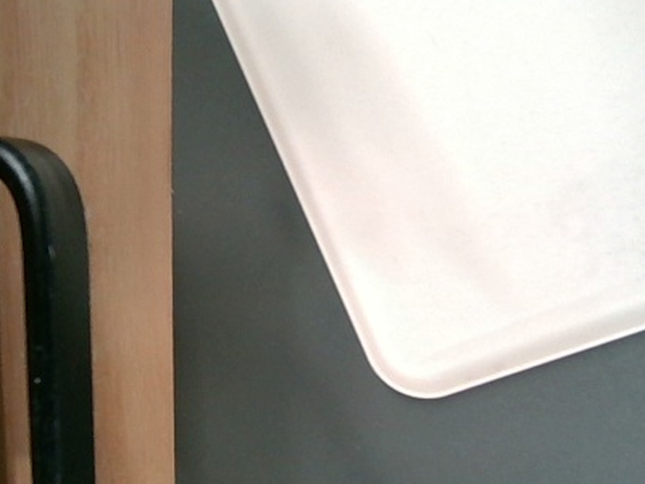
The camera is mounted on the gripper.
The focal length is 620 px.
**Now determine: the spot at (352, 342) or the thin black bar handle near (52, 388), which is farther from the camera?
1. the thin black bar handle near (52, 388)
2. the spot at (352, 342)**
2

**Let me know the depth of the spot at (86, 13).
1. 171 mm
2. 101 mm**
1

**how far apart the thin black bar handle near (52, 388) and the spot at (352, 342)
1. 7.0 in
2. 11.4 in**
2

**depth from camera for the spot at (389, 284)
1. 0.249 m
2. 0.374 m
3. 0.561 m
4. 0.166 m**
2

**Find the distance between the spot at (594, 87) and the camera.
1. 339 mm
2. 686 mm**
1

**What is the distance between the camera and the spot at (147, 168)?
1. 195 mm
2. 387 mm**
1

